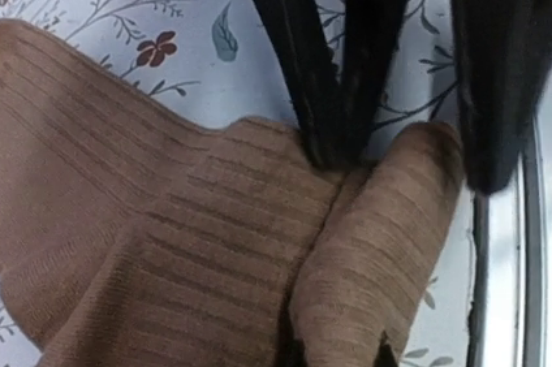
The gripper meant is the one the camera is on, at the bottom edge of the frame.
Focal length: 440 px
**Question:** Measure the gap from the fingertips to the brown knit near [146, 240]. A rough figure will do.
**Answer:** roughly 6 centimeters

